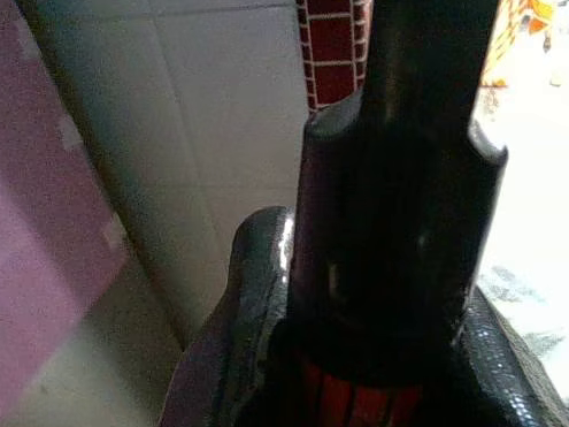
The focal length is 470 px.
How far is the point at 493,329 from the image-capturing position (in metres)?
0.06

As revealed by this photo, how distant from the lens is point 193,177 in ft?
2.30

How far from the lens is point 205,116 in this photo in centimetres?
63.4

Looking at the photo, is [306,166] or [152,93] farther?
[152,93]

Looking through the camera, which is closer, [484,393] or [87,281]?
[484,393]

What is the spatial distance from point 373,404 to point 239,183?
2.069 ft

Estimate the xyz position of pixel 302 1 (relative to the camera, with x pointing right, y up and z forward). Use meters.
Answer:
(0.020, 0.223, 0.504)

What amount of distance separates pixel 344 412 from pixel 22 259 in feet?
1.67

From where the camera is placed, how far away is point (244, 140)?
637 millimetres

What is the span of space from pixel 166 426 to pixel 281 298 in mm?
22

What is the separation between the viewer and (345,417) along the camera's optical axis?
64mm

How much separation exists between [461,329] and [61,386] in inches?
22.91

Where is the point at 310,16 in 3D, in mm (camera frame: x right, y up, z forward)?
(29, 210, 509)

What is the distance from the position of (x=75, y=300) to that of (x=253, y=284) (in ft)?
1.81

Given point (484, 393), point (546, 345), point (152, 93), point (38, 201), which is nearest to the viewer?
point (484, 393)

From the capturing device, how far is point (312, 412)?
65 mm

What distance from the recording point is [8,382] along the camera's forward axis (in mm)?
470

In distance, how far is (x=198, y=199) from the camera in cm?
72.6

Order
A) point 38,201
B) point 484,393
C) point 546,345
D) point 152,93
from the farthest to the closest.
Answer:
point 546,345 → point 152,93 → point 38,201 → point 484,393

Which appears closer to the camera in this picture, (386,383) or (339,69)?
(386,383)

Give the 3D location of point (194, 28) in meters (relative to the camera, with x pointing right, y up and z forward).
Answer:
(-0.104, 0.216, 0.564)

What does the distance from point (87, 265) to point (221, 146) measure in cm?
22.7

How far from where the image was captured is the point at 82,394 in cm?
57.5
